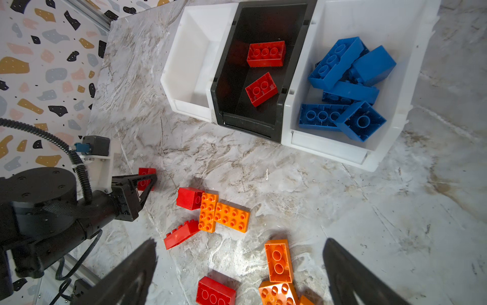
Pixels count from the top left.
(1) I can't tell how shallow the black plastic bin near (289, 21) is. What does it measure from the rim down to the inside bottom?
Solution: 3.0 inches
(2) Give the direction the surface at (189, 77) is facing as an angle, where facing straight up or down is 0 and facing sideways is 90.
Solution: 89°
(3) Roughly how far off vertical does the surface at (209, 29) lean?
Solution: 0°
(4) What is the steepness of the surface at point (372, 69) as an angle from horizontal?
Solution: 3°
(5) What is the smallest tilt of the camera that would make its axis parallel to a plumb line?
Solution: 24°
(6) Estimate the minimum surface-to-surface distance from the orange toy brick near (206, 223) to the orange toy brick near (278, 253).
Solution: 4.0 inches
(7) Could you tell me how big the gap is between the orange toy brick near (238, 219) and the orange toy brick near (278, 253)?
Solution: 1.5 inches
